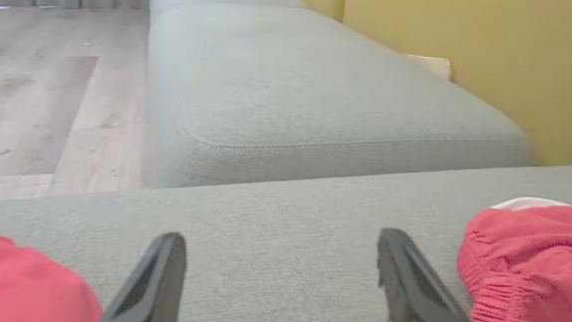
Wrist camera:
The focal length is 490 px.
distance from camera to pixel column 204, row 135?
[1] 16.1 centimetres [2] 129.3 centimetres [3] 32.2 centimetres [4] 64.6 centimetres
4
What's the z-distance of pixel column 236, row 25 from the camera?
[1] 209.8 centimetres [2] 384.3 centimetres [3] 704.0 centimetres [4] 114.5 centimetres
4
How far into the scene is pixel column 384, row 53, counting from the camera?
[1] 181.1 centimetres [2] 107.0 centimetres
2
